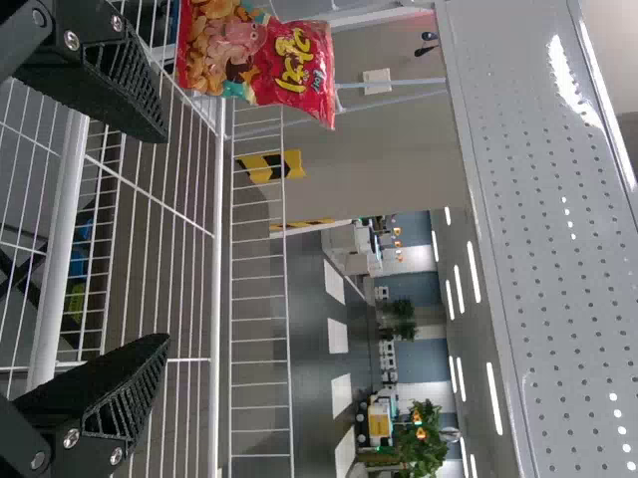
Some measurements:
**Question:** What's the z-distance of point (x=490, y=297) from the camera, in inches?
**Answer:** ~18.0 in

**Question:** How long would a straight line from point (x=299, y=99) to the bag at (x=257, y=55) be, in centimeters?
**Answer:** ~7.8 cm

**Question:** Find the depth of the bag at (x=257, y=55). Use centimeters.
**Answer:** ~52.2 cm

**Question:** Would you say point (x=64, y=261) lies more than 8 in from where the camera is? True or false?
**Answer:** true

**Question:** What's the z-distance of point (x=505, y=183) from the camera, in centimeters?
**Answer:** ~49.3 cm

